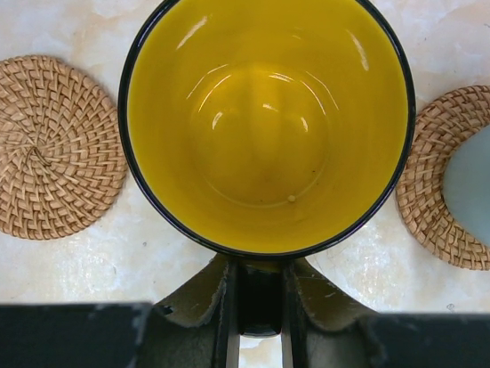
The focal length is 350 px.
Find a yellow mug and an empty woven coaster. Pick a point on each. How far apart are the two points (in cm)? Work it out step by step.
Yellow mug: at (269, 119), depth: about 13.9 cm
Empty woven coaster: at (46, 146), depth: about 18.6 cm
Offset across the image: about 11.9 cm
Depth offset = 18.6 - 13.9 = 4.7 cm
Straight-line distance = sqrt(offset across the image^2 + depth offset^2) = sqrt(11.9^2 + 4.7^2) = 12.8 cm
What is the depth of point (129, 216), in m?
0.196
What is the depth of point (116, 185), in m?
0.190
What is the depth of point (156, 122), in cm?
10.9
